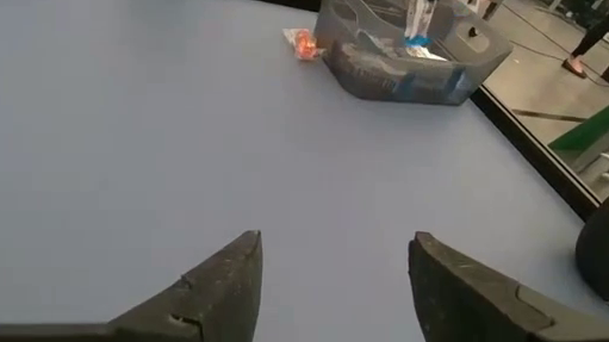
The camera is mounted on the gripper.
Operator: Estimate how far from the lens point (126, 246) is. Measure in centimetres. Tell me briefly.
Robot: In camera coordinates, point (126, 246) has a depth of 19.8 cm.
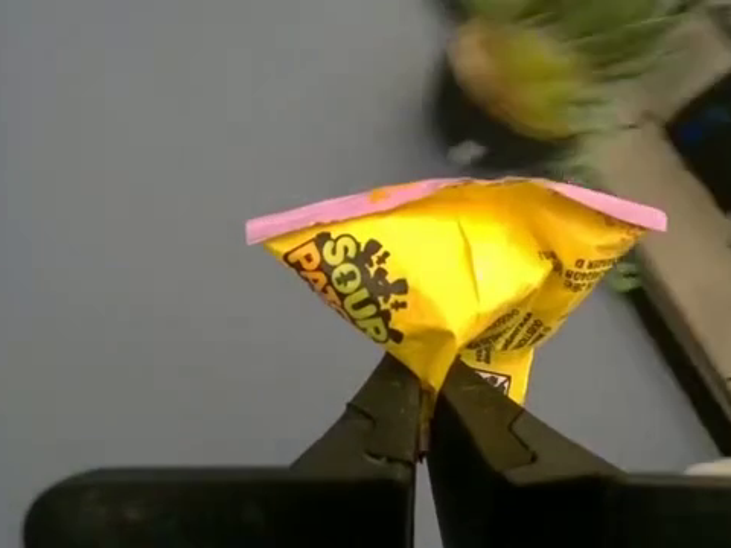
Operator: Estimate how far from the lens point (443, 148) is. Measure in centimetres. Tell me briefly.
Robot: In camera coordinates, point (443, 148) has a depth of 31.2 cm.
